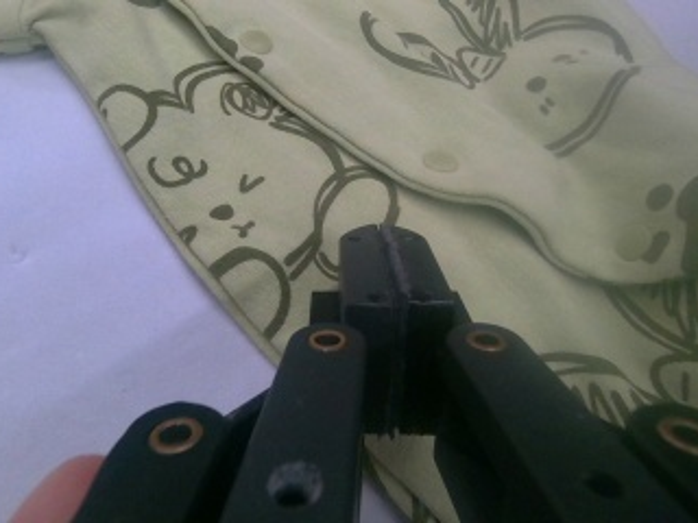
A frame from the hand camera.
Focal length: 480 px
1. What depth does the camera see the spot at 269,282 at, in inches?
4 in
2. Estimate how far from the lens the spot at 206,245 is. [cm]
11 cm
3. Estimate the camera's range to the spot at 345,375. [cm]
6 cm
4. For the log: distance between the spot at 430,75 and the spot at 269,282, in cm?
9 cm
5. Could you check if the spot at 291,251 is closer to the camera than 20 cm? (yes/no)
yes
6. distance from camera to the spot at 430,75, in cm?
15 cm
